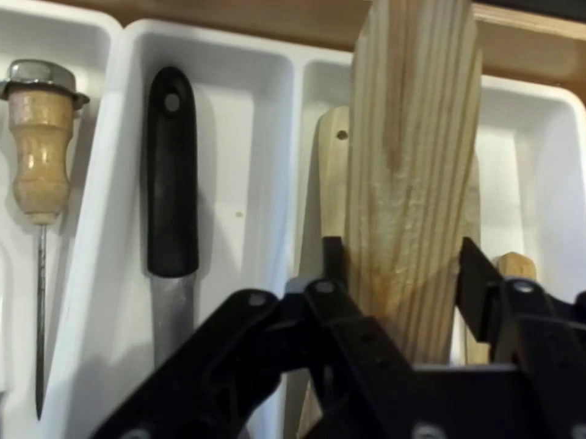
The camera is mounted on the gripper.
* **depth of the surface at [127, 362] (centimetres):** 24.5
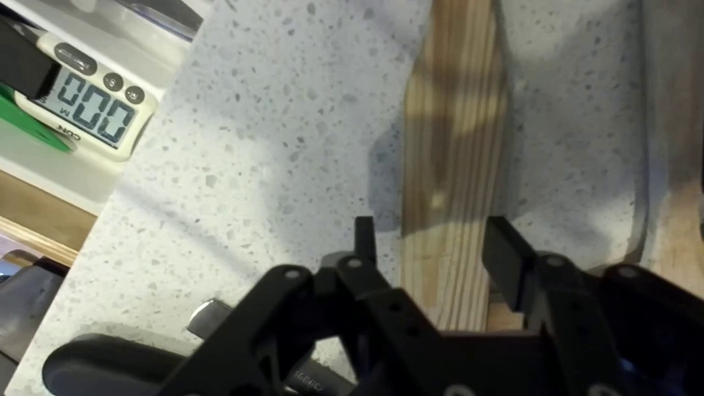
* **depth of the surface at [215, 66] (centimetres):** 15.2
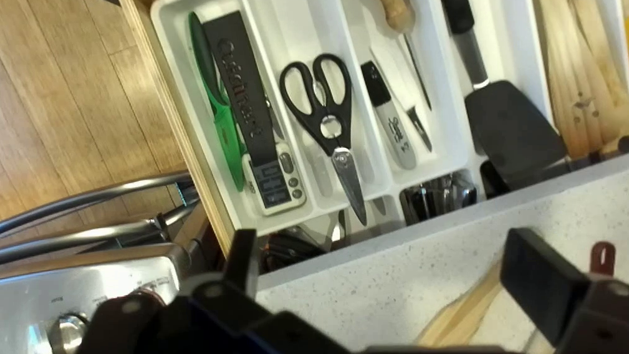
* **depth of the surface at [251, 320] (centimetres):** 9.6
